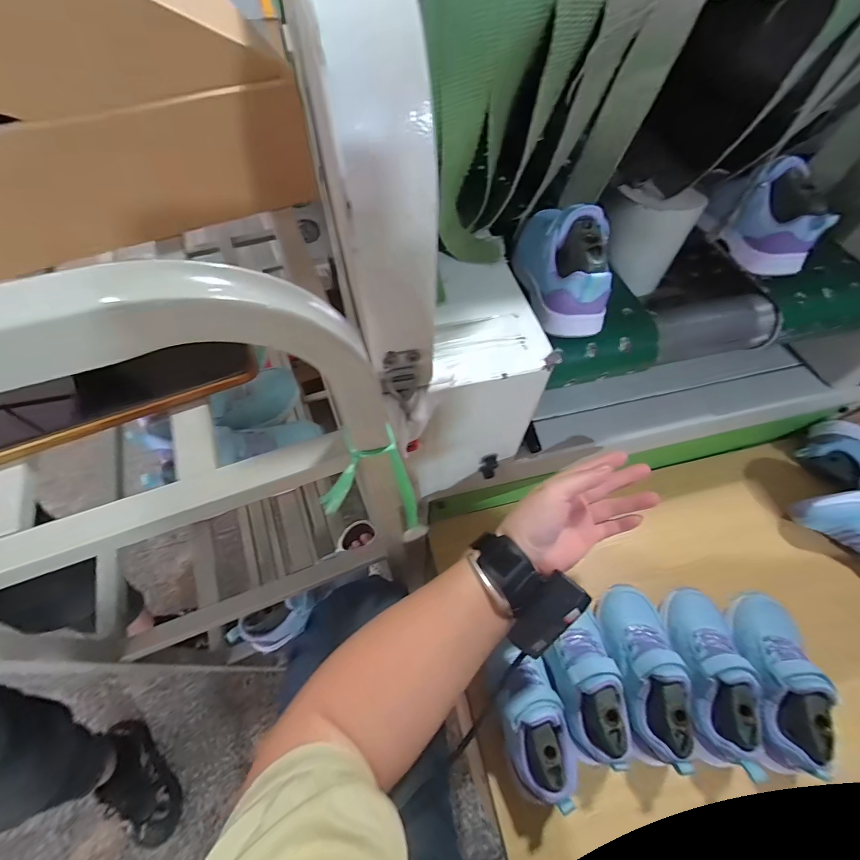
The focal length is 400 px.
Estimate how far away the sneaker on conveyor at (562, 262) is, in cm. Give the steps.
Edge pixels: (574, 204), (573, 338)
Actual span across the line of sight ~ 12.6 cm
Apparent span = sqrt((574 - 573)**2 + (338 - 204)**2) = 134 px
Depth = focal length * actual span / apparent span = 400 * 12.6 / 134 = 37.6 cm
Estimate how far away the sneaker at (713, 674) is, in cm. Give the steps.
Edge pixels: (702, 592), (754, 782)
Actual span across the line of sight ~ 20.4 cm
Apparent span = sqrt((754 - 702)**2 + (782 - 592)**2) = 197 px
Depth = focal length * actual span / apparent span = 400 * 20.4 / 197 = 41.4 cm
